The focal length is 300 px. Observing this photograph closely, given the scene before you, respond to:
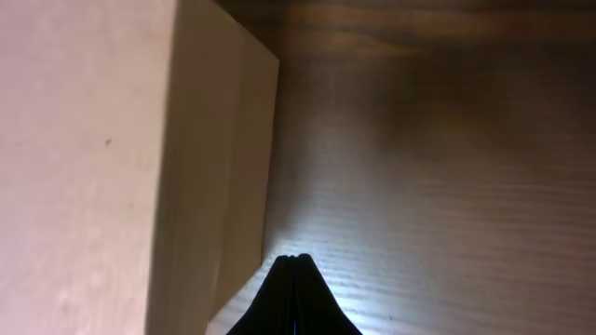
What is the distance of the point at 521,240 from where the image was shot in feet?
0.511

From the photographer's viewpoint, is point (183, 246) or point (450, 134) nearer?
point (183, 246)

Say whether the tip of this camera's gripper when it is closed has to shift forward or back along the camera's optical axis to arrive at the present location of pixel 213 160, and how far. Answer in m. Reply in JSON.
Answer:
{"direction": "forward", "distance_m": 0.022}

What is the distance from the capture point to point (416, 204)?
0.168 metres

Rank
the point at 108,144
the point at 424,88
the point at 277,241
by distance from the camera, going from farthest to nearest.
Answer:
the point at 277,241 → the point at 424,88 → the point at 108,144

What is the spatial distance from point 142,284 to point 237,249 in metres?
0.066

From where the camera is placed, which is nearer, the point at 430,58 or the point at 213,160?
the point at 213,160

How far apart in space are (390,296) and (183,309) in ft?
0.391

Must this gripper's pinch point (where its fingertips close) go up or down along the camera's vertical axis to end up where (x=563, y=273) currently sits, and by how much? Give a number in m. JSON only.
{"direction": "down", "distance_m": 0.019}

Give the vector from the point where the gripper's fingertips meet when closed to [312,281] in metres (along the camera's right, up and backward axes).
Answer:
(0.004, 0.006, 0.020)

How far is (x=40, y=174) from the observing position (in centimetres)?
9.6

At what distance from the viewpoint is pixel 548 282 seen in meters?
0.154

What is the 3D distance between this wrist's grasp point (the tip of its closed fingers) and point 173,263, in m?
0.039

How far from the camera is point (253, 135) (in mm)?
155

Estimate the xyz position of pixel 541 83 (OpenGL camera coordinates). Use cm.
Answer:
(12.3, 4.2, -15.0)

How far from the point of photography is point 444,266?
0.544 ft

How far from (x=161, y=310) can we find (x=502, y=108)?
178mm

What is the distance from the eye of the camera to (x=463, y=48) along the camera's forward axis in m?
0.158

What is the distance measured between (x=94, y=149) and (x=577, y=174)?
0.209m

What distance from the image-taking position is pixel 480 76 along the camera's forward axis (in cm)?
15.7

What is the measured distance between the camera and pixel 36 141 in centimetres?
9.7

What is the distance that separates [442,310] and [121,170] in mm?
174

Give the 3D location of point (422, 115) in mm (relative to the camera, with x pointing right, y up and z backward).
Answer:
(70, 28, -165)

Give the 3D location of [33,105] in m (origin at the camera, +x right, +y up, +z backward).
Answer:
(-0.085, 0.020, -0.097)

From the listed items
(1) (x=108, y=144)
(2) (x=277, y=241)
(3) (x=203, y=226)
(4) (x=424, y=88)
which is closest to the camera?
(1) (x=108, y=144)

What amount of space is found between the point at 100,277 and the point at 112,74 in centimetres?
6.1
